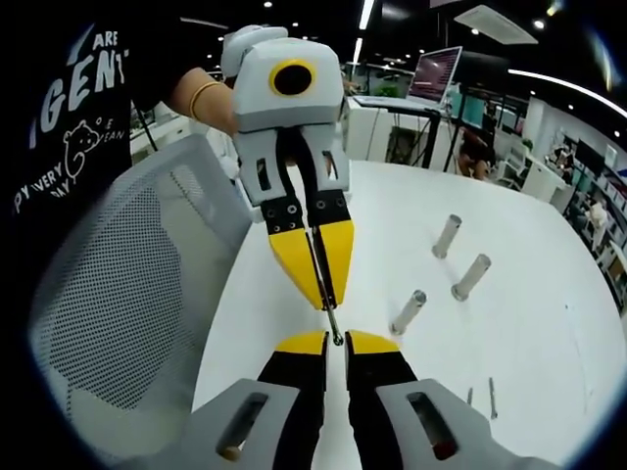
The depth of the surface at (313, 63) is 8.6 centimeters.
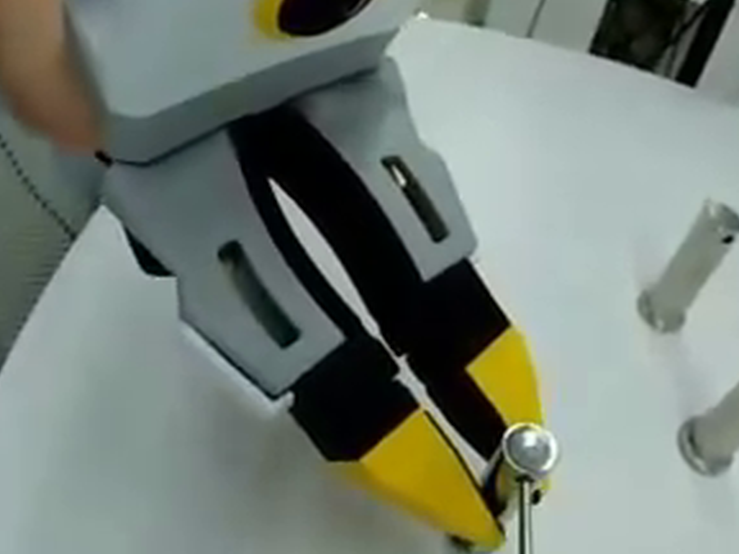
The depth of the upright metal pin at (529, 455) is 11.2 centimeters.
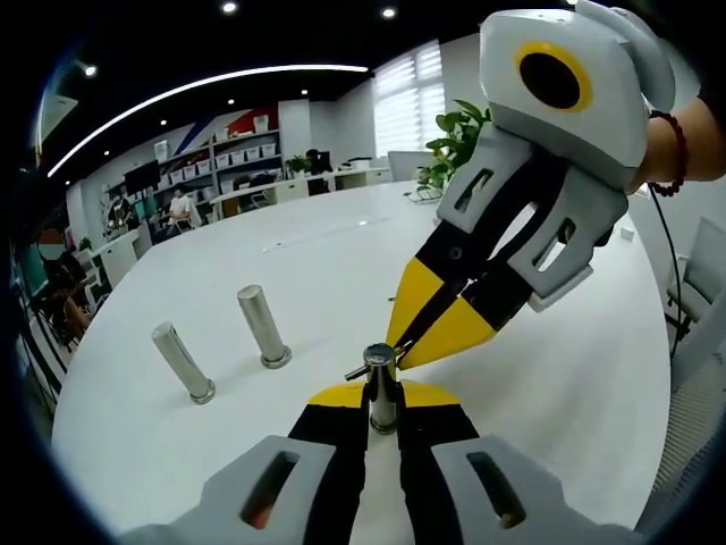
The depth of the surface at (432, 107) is 268.8 centimeters.
